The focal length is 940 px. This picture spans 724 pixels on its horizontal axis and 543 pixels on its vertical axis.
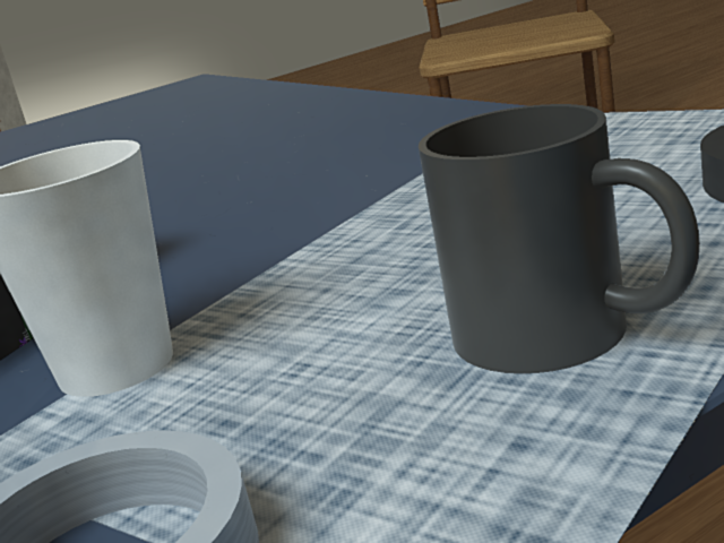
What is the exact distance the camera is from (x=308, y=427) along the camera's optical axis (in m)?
0.363

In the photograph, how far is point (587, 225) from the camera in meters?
0.350

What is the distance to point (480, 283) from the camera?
0.361 m

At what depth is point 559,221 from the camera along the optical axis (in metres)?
0.345

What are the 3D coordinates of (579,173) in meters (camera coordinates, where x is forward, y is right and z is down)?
(0.342, 0.080, -0.036)

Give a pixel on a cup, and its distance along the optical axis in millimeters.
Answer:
(86, 265), 396 millimeters

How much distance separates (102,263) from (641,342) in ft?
0.743

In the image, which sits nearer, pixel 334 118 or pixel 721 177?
pixel 721 177

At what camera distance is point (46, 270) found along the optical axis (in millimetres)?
394

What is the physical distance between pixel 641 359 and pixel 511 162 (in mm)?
95

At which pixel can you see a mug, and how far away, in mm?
[542, 236], 346 mm

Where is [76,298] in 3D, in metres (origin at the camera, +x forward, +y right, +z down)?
(0.401, -0.122, 0.011)

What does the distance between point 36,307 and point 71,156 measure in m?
0.083

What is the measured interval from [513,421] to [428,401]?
0.038m

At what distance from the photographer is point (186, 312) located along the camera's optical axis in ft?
1.638

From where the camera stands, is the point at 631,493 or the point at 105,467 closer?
the point at 631,493

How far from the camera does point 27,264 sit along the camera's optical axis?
0.394 m

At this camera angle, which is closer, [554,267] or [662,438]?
[662,438]

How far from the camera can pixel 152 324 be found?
0.427 meters
